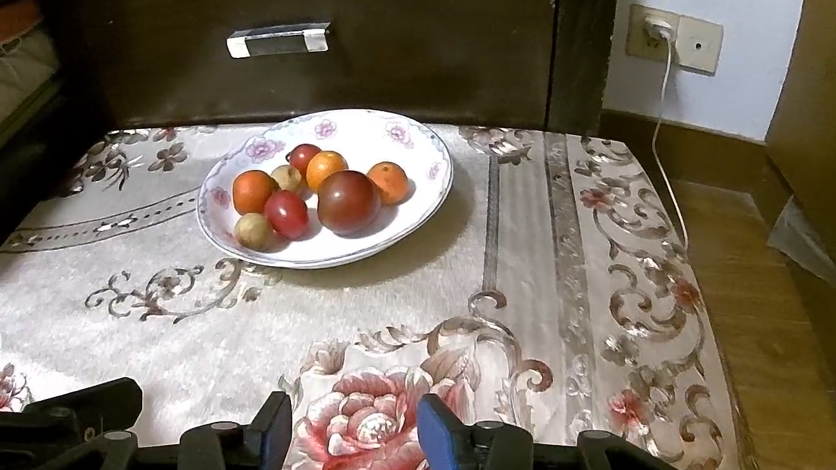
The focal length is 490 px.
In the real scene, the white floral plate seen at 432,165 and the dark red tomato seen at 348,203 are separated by 75 millimeters, point to point.
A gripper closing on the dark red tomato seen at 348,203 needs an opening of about 40 millimeters.
